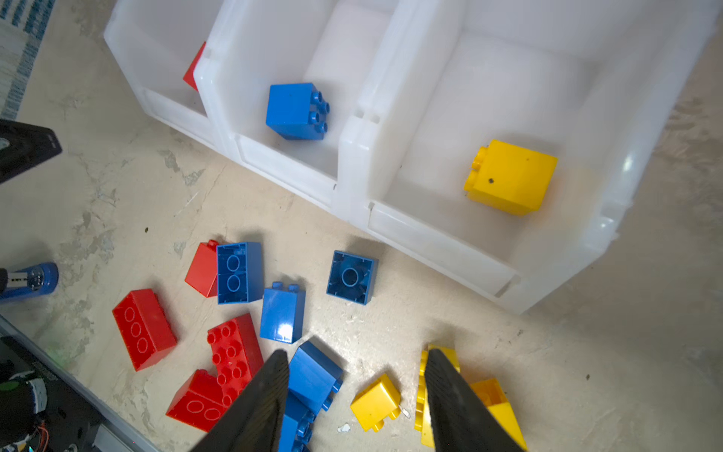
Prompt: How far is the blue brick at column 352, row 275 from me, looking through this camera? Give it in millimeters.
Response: 201 mm.

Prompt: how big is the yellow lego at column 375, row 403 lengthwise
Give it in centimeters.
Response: 3.5 cm.

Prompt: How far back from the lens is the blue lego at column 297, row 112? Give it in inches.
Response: 7.9 in.

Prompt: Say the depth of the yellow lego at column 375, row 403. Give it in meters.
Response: 0.184 m.

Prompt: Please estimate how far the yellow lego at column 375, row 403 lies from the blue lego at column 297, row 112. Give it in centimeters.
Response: 21.4 cm.

